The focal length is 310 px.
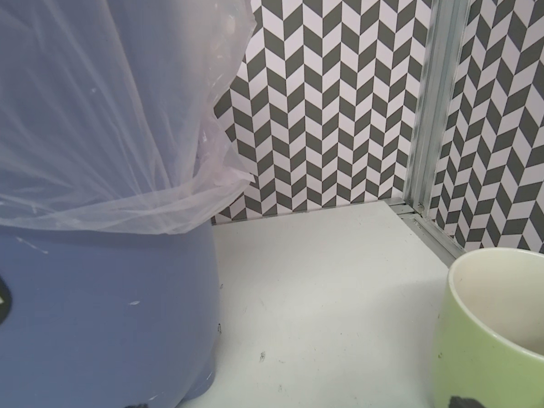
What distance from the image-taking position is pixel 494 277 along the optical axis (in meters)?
0.206

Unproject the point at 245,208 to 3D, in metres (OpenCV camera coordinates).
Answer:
(-0.041, 0.010, 0.502)

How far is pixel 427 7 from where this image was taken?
0.432m

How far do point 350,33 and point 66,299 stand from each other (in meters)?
0.439

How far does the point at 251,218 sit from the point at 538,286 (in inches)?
14.41

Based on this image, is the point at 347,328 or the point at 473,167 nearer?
the point at 347,328

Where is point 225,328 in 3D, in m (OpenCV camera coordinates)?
(-0.043, 0.111, 0.281)

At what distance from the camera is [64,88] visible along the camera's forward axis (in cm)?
9.8

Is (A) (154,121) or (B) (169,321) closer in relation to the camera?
(A) (154,121)

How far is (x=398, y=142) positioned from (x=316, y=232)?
0.681 feet

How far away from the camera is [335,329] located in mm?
271

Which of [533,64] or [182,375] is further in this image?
[533,64]

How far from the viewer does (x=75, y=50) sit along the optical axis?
0.096 metres

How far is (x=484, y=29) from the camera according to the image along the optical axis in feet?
1.279

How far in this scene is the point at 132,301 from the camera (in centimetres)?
13.9

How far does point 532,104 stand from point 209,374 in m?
0.404

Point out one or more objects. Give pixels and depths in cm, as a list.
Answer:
- mug (504, 370): 13.9 cm

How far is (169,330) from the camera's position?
0.532ft
